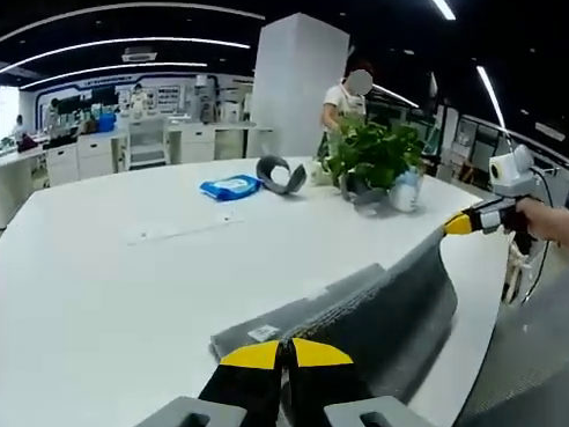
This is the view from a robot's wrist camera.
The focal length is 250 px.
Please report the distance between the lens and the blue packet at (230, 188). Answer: Approximately 717 mm.
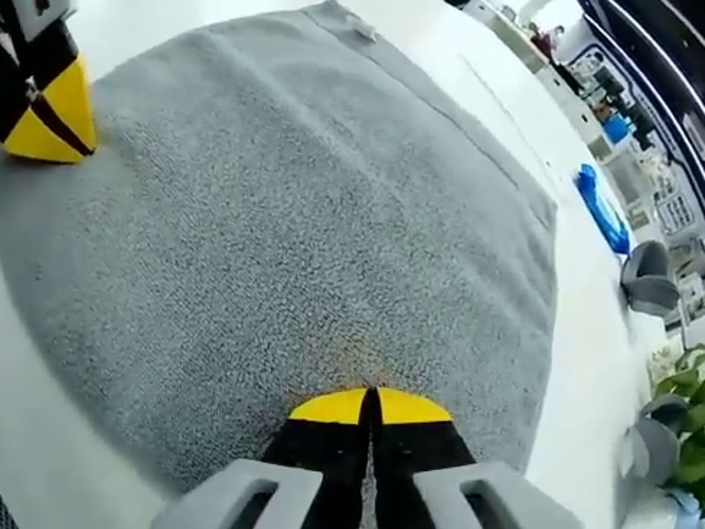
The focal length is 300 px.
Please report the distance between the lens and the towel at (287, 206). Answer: Approximately 134 mm.
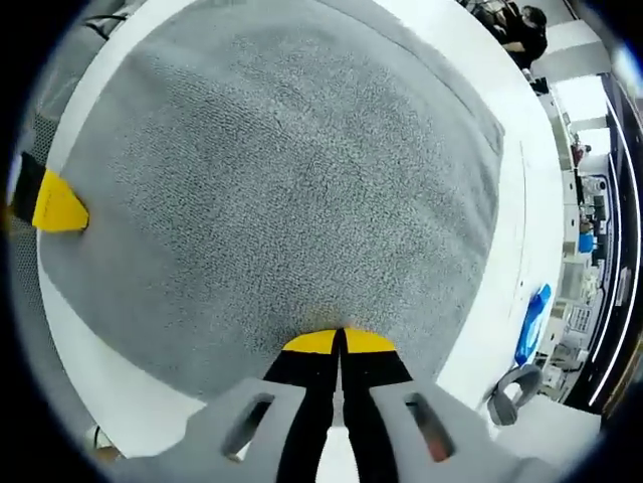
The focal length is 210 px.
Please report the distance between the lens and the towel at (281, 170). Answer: Approximately 99 mm.
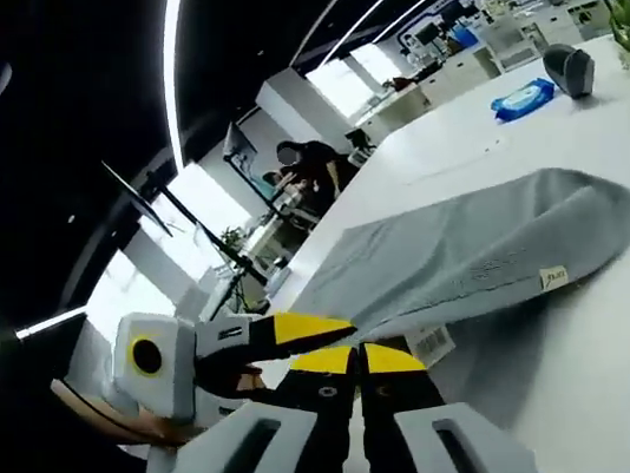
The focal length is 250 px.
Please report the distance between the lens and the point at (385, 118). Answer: Approximately 2903 mm.
